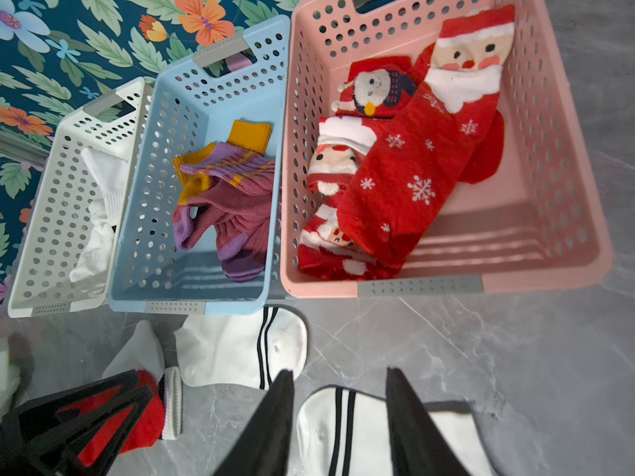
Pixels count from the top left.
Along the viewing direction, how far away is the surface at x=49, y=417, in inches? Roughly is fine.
Somewhere near 10 in.
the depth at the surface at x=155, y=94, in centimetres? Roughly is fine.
I'd estimate 36 cm.
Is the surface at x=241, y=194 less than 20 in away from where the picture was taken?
yes
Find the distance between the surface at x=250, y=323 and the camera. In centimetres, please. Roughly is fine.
It's roughly 32 cm from the lens.
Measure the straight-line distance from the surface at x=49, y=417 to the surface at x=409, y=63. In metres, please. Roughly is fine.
Close to 0.47 m.
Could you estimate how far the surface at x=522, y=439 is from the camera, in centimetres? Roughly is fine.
Roughly 20 cm.
